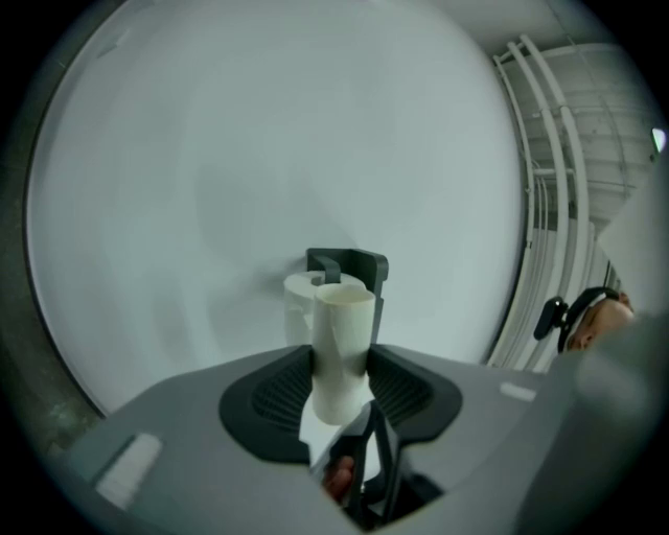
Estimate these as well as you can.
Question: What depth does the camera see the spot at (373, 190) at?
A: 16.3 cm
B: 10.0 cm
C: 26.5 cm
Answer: C: 26.5 cm

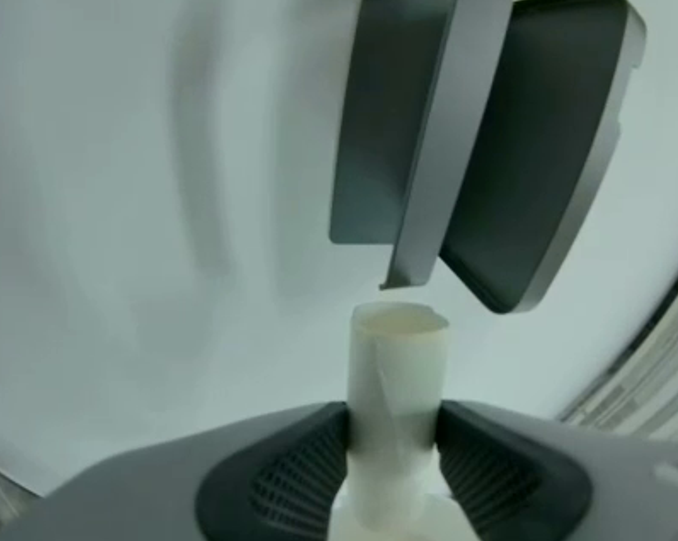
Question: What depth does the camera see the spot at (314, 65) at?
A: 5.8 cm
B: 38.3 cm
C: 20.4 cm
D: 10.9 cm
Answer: D: 10.9 cm

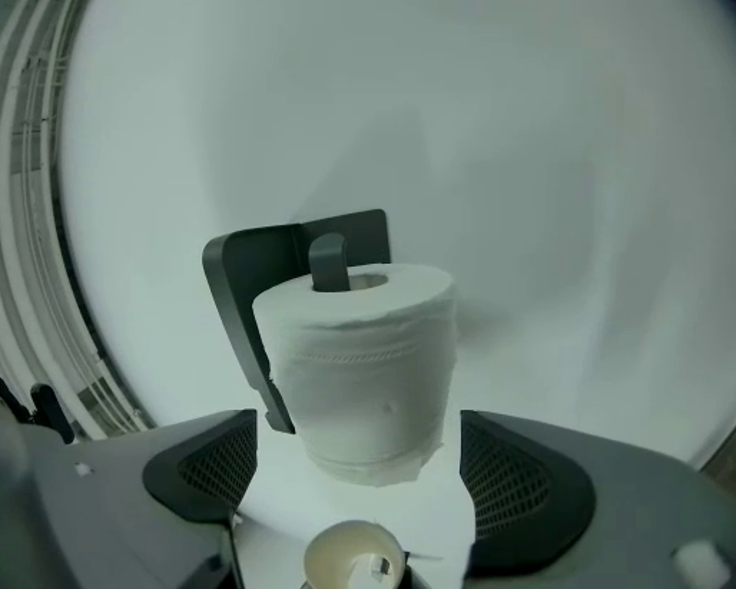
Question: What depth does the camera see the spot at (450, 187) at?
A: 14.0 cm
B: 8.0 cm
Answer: A: 14.0 cm

